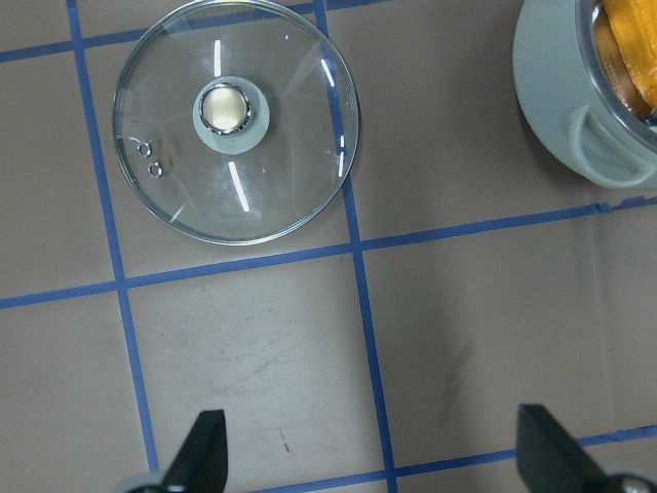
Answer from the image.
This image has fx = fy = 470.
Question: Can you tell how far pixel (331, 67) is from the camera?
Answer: Approximately 46.5 cm.

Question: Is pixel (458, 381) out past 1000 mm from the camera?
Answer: no

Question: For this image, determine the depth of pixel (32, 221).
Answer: Around 47.1 cm.

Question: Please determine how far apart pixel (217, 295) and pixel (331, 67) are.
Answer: Around 25.3 cm.

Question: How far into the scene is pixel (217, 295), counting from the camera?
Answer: Roughly 47.8 cm.

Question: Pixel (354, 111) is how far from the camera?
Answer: I'd estimate 46.6 cm.

